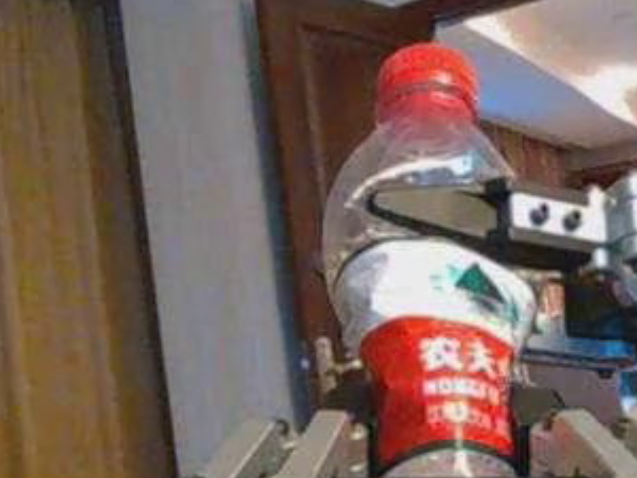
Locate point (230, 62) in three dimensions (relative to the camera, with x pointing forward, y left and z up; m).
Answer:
(2.356, 0.241, 0.494)

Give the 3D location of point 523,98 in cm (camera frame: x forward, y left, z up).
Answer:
(276.3, -69.4, 47.4)

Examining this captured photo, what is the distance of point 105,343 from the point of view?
285.1cm

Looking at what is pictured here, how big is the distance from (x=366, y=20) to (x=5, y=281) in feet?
4.40

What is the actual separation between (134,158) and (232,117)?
2.695ft

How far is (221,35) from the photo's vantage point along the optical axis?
2.38 m

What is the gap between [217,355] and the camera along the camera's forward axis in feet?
7.84

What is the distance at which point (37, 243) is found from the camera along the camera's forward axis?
106.71 inches

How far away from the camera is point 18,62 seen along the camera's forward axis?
108.84 inches

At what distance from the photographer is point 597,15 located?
8.457ft

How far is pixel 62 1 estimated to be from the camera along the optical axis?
9.673 ft

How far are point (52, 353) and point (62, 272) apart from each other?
10.23 inches

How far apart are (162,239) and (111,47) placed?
93.6cm

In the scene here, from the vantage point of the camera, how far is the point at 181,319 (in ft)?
8.11

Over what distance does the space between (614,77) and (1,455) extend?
216.1 centimetres

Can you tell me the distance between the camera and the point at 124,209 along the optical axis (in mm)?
3008

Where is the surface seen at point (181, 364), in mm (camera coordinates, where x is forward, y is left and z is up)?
(2468, 388, -359)
